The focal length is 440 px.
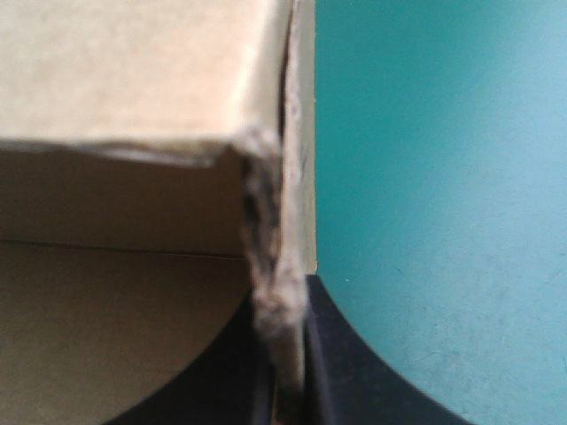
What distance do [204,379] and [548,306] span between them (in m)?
0.188

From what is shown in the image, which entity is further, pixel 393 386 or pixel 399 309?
pixel 399 309

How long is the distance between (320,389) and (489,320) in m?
0.164

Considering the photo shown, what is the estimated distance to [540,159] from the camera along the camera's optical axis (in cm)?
24.3

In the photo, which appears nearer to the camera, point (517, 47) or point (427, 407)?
point (427, 407)

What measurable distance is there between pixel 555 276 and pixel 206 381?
0.645 ft

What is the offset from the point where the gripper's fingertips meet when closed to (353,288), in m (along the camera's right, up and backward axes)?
(0.036, -0.019, -0.108)

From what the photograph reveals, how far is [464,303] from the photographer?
0.212m

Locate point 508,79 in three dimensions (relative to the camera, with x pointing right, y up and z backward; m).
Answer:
(0.144, 0.072, -0.281)

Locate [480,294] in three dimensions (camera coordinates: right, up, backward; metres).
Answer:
(0.095, -0.049, -0.212)

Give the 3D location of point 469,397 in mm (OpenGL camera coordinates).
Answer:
(80, -88, -190)

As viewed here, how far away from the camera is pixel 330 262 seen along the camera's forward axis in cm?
24.2

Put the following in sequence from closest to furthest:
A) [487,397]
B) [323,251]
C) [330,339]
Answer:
1. [330,339]
2. [487,397]
3. [323,251]

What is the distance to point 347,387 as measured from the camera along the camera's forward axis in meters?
0.069

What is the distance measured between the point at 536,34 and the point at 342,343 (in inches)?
11.73

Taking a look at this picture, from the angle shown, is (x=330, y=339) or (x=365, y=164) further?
(x=365, y=164)

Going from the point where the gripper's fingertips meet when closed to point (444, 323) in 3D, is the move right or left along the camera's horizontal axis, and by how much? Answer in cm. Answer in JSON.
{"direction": "right", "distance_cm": 7.5}

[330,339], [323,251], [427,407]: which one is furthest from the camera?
[323,251]

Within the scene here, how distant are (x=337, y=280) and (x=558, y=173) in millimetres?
131

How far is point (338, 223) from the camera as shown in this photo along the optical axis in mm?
255

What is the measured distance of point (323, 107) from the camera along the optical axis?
312 mm

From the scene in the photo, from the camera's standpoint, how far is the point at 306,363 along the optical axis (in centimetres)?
8.3

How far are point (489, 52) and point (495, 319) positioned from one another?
0.605 feet

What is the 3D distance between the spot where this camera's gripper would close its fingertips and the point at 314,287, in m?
0.018

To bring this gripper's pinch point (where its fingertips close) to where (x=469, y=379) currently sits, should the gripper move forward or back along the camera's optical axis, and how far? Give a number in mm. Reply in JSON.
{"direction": "forward", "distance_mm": 71}

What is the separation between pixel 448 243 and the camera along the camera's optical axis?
0.758 ft

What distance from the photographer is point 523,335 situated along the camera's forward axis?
19.8cm
